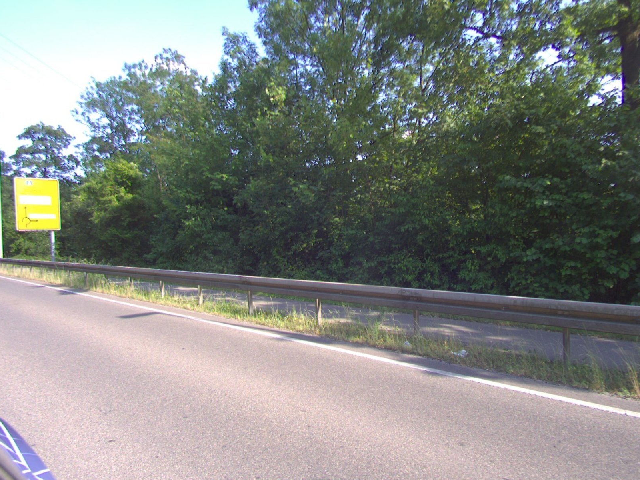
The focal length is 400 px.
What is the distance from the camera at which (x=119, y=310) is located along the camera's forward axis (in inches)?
364

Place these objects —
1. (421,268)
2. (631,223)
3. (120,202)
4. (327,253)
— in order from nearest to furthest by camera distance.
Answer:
(631,223), (421,268), (327,253), (120,202)

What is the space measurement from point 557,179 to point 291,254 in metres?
7.92

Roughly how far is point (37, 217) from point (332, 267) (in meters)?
24.4

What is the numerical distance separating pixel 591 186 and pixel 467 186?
225cm

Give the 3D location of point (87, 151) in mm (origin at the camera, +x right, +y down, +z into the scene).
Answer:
(-23318, -8621, 40410)

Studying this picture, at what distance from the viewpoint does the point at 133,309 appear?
9.36 meters

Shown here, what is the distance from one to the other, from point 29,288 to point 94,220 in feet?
32.4

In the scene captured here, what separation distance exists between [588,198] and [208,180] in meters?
13.3

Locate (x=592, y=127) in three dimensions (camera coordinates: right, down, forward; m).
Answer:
(4.95, -1.99, 7.17)

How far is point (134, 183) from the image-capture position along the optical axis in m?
21.9

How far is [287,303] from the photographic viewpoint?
10.4 metres

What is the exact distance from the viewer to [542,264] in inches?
314

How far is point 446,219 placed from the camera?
8824 mm

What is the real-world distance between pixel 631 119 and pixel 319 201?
24.0 feet

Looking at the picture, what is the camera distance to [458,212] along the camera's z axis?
27.8 ft

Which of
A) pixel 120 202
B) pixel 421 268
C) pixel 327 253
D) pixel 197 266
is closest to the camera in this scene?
pixel 421 268

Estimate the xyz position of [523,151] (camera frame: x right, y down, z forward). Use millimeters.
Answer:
(3987, -1680, 7757)

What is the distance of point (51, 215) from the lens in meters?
27.6

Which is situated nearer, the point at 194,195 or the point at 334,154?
the point at 334,154

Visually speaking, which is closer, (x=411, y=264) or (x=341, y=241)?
(x=411, y=264)

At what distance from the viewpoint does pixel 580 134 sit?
708 centimetres

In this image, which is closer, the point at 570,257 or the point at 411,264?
the point at 570,257
